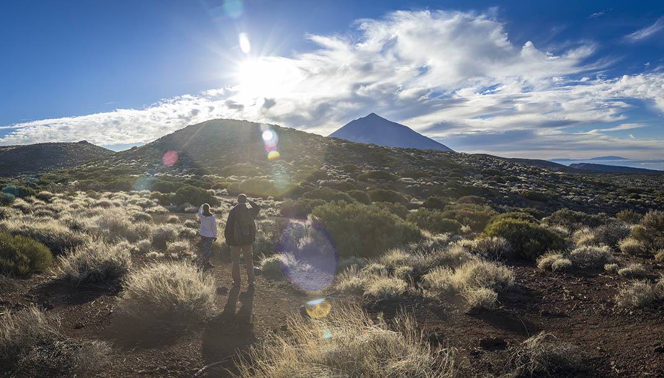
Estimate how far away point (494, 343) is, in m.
4.11
